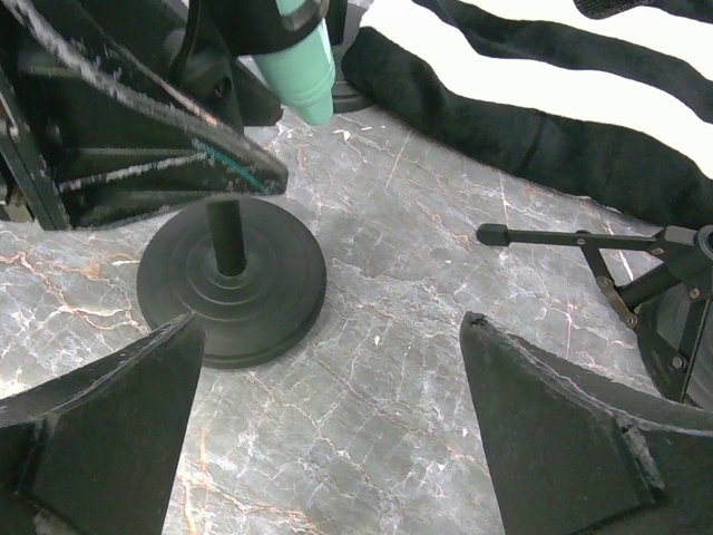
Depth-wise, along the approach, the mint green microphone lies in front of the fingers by 3.2 inches.
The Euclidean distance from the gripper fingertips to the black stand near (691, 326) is 8.4 inches.
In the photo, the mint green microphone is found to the left of the gripper.
